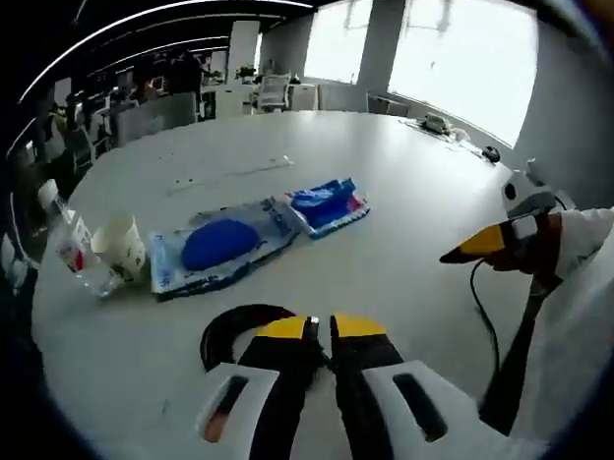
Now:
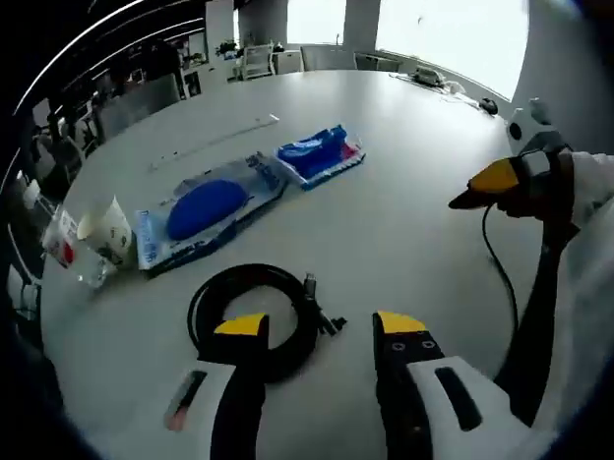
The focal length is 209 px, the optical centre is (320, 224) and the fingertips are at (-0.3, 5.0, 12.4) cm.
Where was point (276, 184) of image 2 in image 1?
[287, 231]
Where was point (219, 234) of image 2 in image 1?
[233, 273]
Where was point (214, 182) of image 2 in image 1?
[230, 221]
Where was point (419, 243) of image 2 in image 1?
[413, 293]
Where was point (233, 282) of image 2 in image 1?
[239, 320]
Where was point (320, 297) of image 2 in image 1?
[322, 337]
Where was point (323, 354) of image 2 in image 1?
[322, 384]
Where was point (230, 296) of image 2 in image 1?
[237, 331]
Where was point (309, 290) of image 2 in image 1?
[312, 330]
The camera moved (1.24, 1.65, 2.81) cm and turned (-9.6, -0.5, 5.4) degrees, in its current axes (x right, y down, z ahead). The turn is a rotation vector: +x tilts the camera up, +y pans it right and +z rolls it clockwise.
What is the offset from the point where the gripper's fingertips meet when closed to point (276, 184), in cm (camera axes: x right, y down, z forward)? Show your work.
In image 1: (287, 231)
Lens distortion: too large to triangulate
Depth by eye ≈ 24.5 cm
Right of the camera ≈ -5.4 cm
Down from the camera ≈ -4.8 cm
From the fingertips = (right, down, depth) − fingertips = (-5.4, -4.8, 24.5) − (-0.3, 5.0, 12.4) = (-5.1, -9.8, 12.1) cm
Between the fingers? no
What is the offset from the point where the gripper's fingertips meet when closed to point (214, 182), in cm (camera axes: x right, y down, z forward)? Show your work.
In image 1: (230, 221)
Lens distortion: too large to triangulate
Depth by eye ≈ 25.3 cm
Right of the camera ≈ -14.4 cm
Down from the camera ≈ -5.7 cm
From the fingertips = (right, down, depth) − fingertips = (-14.4, -5.7, 25.3) − (-0.3, 5.0, 12.4) = (-14.1, -10.7, 12.9) cm
Between the fingers? no
